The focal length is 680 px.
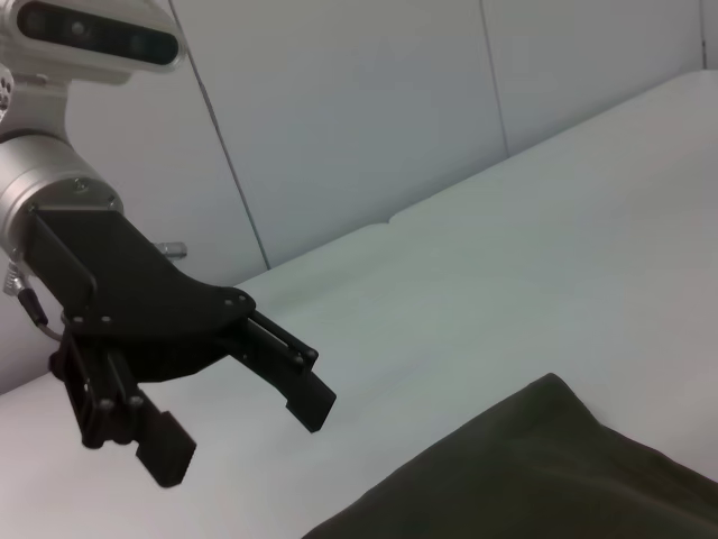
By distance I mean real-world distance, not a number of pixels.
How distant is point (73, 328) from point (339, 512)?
0.23 metres

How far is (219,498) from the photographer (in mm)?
475

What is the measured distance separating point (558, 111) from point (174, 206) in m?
0.57

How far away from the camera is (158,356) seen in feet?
0.94

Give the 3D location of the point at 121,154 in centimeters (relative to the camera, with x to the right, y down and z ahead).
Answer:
(-26.8, -13.0, 75.4)

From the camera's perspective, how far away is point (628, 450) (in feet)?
1.33

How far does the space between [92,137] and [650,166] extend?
24.63 inches

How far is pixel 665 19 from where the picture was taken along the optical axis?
1032 mm

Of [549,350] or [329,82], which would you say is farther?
[329,82]

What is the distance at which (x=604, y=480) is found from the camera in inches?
15.41

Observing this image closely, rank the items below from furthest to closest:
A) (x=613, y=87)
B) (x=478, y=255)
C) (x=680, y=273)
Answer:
(x=613, y=87)
(x=478, y=255)
(x=680, y=273)

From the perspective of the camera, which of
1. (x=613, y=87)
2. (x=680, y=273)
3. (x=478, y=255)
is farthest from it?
(x=613, y=87)

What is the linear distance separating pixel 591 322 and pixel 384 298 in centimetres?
21.3

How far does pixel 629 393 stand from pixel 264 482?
0.26 meters

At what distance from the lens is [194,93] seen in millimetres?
769

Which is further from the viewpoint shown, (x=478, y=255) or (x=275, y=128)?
(x=275, y=128)

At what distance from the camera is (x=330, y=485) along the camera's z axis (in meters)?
0.45

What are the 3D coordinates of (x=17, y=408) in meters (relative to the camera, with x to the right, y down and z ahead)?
(-0.354, 0.138, 0.698)

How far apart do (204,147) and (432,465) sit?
50.0cm

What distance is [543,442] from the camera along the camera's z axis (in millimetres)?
431

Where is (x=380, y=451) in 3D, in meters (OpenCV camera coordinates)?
(0.010, 0.123, 0.464)

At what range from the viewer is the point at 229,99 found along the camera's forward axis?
0.79m

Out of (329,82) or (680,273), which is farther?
(329,82)
